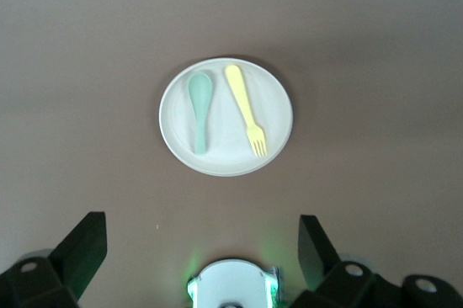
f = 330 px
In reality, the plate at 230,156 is 8.0 in wide.
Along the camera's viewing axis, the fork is 20.5 in out.
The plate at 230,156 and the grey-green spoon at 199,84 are 5.4 in apart.
